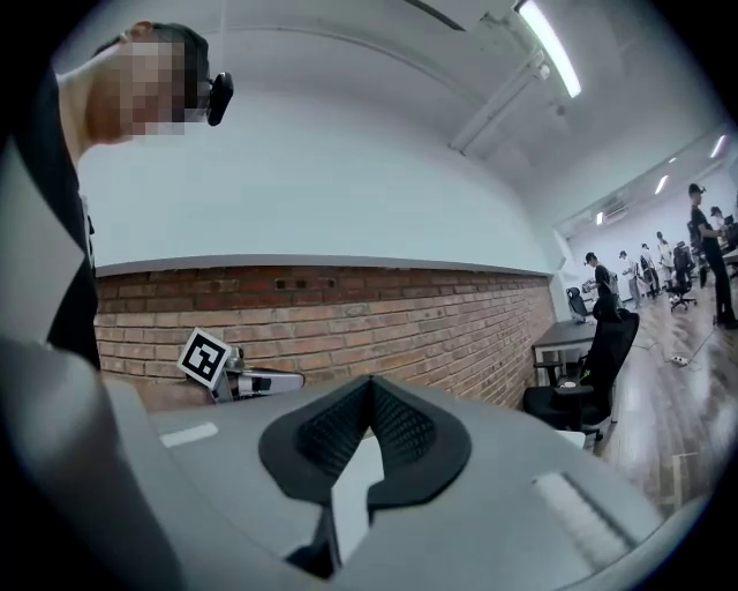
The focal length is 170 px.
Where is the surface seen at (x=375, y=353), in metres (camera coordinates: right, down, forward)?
(0.015, 0.246, 0.673)

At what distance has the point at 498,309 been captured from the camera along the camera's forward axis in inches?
43.79

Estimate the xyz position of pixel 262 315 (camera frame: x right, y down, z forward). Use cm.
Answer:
(-38.2, 8.2, 54.9)

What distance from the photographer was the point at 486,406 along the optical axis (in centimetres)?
6.4

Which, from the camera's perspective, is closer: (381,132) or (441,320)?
(441,320)

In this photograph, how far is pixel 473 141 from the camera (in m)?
1.318

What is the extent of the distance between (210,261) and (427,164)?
1.343 metres

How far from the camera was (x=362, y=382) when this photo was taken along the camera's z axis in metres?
0.099

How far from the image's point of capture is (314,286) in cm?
65.1

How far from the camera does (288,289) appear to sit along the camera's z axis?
2.000ft

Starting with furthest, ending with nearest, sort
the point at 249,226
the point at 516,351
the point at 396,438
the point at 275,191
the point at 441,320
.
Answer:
the point at 516,351, the point at 441,320, the point at 275,191, the point at 249,226, the point at 396,438

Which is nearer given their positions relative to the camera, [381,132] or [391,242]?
[391,242]

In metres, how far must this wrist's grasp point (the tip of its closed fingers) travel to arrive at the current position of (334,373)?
0.558

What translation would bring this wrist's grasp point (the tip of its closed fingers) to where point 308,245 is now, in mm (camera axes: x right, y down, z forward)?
(-200, -207, 435)

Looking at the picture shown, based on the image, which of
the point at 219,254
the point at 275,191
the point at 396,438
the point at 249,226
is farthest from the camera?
the point at 275,191

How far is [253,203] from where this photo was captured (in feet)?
1.649

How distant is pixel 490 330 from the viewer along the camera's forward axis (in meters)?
1.010

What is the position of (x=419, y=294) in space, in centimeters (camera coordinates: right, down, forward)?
(23.4, 1.4, 84.0)

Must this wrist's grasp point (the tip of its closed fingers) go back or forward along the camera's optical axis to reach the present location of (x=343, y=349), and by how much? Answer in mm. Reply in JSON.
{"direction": "forward", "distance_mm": 523}

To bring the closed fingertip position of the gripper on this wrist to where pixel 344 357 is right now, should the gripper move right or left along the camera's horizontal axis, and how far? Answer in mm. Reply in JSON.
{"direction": "left", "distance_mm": 95}

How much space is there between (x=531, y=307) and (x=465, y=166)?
5.064ft

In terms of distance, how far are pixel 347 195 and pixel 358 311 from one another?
1.573 ft

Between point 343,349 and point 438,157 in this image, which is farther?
point 438,157

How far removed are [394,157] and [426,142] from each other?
24.78 inches

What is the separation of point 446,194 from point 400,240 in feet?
2.055

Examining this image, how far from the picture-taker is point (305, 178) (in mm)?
612

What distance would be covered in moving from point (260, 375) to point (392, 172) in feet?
3.379
